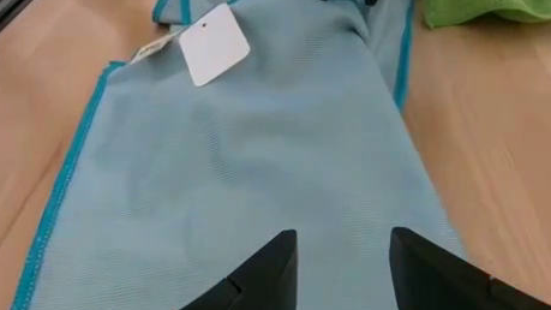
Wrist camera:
Which direction of camera yaw, left or right, would take the teal hem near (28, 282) farther from the middle of the image?
Answer: Right.
Working left-to-right across the frame, which of the teal hem and the white tag near (214, 42) gets handled last, the teal hem or the white tag near (214, 42)?
Answer: The white tag.
If the photo were rotated 90 degrees clockwise, which would be further left: the teal hem or the white tag near (214, 42)?
Answer: The teal hem.
If this image were a map with north pointing down, which of the white tag near (214, 42) or the teal hem would lie further north?
Answer: The teal hem.
